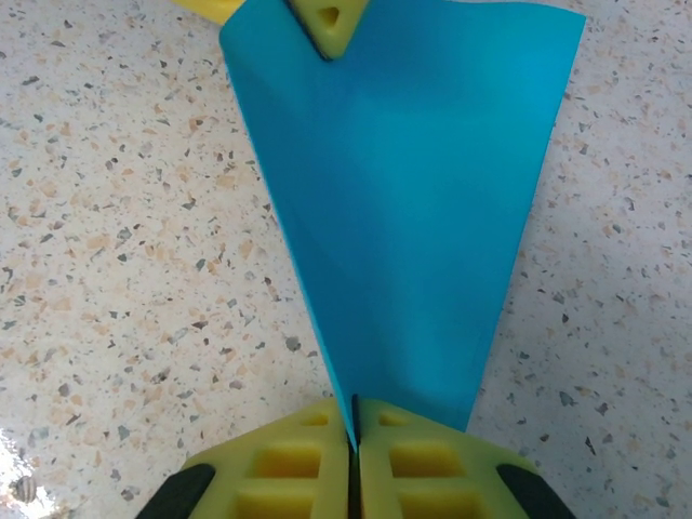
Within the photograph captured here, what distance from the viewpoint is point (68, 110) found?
11.6 centimetres

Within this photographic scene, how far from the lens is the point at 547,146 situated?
0.132m

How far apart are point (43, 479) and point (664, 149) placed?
19.5 centimetres

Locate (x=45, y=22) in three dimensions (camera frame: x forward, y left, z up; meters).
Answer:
(0.125, 0.090, 0.072)

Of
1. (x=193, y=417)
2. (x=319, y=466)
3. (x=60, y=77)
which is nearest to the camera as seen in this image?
(x=319, y=466)

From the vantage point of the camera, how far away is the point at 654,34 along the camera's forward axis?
0.512ft

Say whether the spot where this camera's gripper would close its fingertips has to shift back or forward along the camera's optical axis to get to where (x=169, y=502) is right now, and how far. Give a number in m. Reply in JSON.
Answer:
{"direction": "back", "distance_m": 0.039}

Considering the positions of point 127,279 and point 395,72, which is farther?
point 395,72

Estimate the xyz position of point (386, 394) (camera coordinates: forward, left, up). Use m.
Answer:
(0.101, -0.009, -0.031)

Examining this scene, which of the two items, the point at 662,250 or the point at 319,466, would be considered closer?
the point at 319,466

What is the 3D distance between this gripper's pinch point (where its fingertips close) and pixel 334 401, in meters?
0.010

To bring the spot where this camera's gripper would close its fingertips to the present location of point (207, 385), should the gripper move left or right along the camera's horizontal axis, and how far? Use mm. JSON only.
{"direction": "left", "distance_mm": 34}

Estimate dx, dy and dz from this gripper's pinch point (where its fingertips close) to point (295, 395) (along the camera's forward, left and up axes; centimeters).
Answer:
(0.7, 1.4, 0.4)

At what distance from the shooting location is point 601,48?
0.493 ft

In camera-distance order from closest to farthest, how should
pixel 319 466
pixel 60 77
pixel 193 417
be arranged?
pixel 319 466
pixel 193 417
pixel 60 77

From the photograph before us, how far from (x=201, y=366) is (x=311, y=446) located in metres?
0.042

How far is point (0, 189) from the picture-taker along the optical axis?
10.7 cm

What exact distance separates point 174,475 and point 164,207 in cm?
7.2

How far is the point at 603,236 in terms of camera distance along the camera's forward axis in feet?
0.410

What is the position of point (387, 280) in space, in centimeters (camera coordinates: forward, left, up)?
(10.9, -1.0, -0.4)

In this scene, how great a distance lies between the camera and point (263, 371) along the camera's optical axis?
0.101 metres

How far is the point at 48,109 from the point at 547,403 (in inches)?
6.11

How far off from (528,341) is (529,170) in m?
0.051

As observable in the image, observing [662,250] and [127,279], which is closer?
[127,279]

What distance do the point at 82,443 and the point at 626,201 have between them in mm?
161

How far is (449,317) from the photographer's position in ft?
0.358

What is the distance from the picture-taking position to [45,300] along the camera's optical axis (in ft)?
0.327
